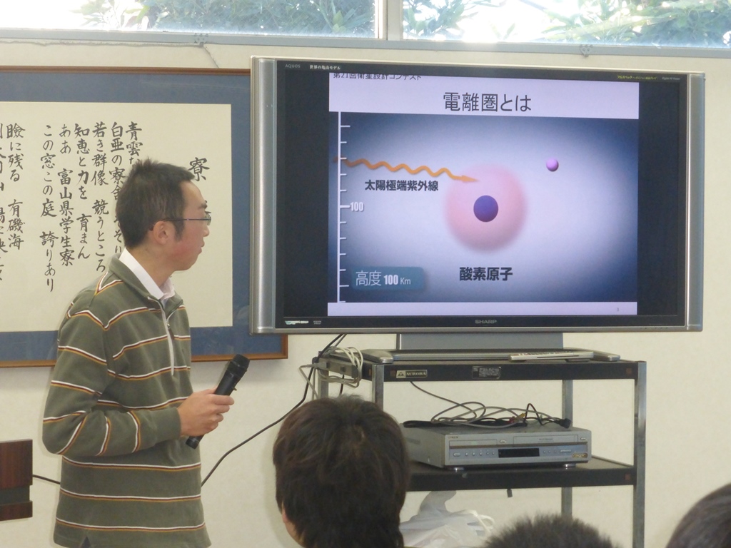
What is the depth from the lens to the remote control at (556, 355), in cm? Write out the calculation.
Edge pixels: (509, 357), (594, 354)
True size across the view ≈ 22.6 cm
Size in pixels = √((594 − 509)² + (357 − 354)²) = 85 px
Focal length ≈ 2050 px
Distance = focal length × true size / size in pixels = 2050 × 22.6 / 85 = 545.1 cm
